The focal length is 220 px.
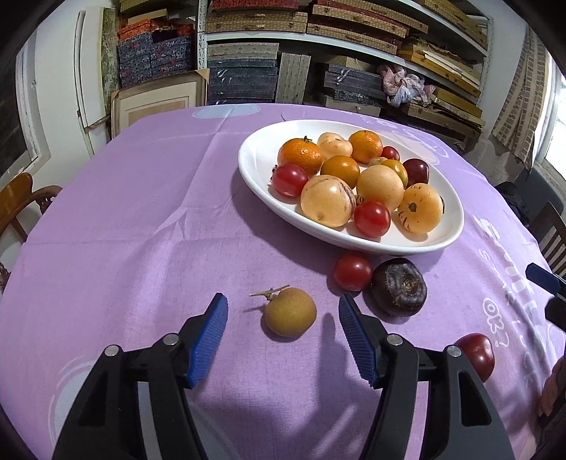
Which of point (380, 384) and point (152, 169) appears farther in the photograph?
point (152, 169)

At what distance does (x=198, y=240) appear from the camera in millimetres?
170

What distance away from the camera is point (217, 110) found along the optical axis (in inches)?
17.42

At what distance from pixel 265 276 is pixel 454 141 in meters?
1.695

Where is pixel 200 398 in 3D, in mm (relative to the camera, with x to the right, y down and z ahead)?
(-47, 89, 92)

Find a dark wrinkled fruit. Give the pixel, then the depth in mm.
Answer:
(400,287), 129 mm

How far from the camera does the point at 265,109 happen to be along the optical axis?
457mm

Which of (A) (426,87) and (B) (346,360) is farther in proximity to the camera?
(A) (426,87)

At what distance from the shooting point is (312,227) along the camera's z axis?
0.139 m

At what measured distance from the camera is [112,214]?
18.3 centimetres

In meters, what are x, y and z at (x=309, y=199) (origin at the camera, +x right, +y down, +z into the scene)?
(0.019, -0.031, 0.163)

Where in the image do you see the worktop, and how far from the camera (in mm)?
(124, 230), 170 mm

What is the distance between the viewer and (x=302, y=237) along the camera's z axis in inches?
7.13

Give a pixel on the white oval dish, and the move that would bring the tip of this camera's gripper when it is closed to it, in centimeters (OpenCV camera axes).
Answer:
[456, 226], offset (16.4, -4.8, 2.8)

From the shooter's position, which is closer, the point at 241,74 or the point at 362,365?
the point at 362,365

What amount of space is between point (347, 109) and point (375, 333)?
1.334 m

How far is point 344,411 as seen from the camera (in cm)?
9.4

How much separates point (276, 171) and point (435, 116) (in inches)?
55.47

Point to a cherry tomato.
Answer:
(352, 271)

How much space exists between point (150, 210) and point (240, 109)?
1.259ft

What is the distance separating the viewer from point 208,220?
0.187m

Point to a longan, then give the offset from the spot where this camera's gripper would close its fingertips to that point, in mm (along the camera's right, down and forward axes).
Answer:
[290, 311], offset (4, 4, -17)
